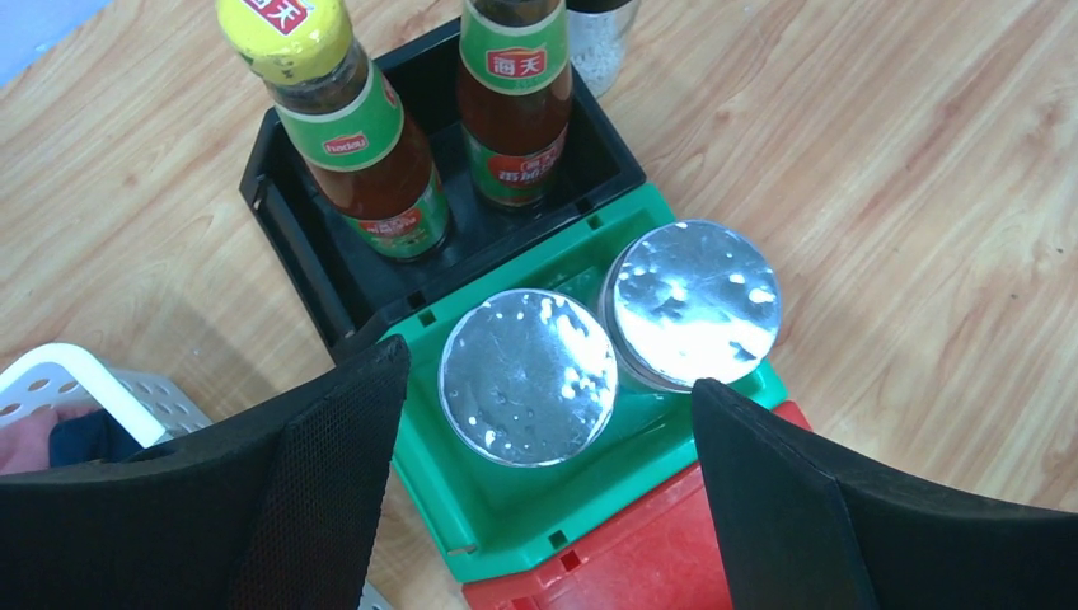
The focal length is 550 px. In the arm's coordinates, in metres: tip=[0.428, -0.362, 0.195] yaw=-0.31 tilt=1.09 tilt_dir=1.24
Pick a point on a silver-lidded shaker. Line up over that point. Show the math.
Silver-lidded shaker: at (529, 362)
Spot straight below the gripper: (543, 385)
Error right in the picture ≈ -0.005 m
Error up in the picture ≈ 0.007 m
Picture right, in the arm's axes = (cos(yaw), sin(yaw)) = (cos(-0.31), sin(-0.31)) = (0.952, -0.305)
Picture up, in the arm's axes = (-sin(yaw), cos(yaw)) = (0.305, 0.952)
Move = error right · picture right + error up · picture up = -0.005 · (0.952, -0.305) + 0.007 · (0.305, 0.952) = (-0.003, 0.008) m
New position = tip + move = (0.428, -0.362) + (-0.003, 0.008) = (0.425, -0.354) m
Distance to move = √((-0.003)² + 0.008²) = 0.009 m
Already lined up (within 0.02 m)? 0.009 < 0.02, so yes
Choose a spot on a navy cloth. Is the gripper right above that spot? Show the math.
Navy cloth: at (88, 439)
Spot straight below the gripper: (543, 385)
Error right in the picture ≈ -0.198 m
Error up in the picture ≈ -0.024 m
Picture right, in the arm's axes = (cos(yaw), sin(yaw)) = (cos(-0.31), sin(-0.31)) = (0.952, -0.305)
Picture up, in the arm's axes = (-sin(yaw), cos(yaw)) = (0.305, 0.952)
Move = error right · picture right + error up · picture up = -0.198 · (0.952, -0.305) + (-0.024) · (0.305, 0.952) = (-0.196, 0.038) m
New position = tip + move = (0.428, -0.362) + (-0.196, 0.038) = (0.232, -0.324) m
Distance to move = √((-0.196)² + 0.038²) = 0.200 m
Lined up (within 0.02 m)? 0.200 ≥ 0.02, so no
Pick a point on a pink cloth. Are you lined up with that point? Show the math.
Pink cloth: at (32, 437)
Spot straight below the gripper: (543, 385)
Error right in the picture ≈ -0.220 m
Error up in the picture ≈ -0.023 m
Picture right, in the arm's axes = (cos(yaw), sin(yaw)) = (cos(-0.31), sin(-0.31)) = (0.952, -0.305)
Picture up, in the arm's axes = (-sin(yaw), cos(yaw)) = (0.305, 0.952)
Move = error right · picture right + error up · picture up = -0.220 · (0.952, -0.305) + (-0.023) · (0.305, 0.952) = (-0.216, 0.045) m
New position = tip + move = (0.428, -0.362) + (-0.216, 0.045) = (0.212, -0.317) m
Distance to move = √((-0.216)² + 0.045²) = 0.221 m
Lined up (within 0.02 m)? 0.221 ≥ 0.02, so no
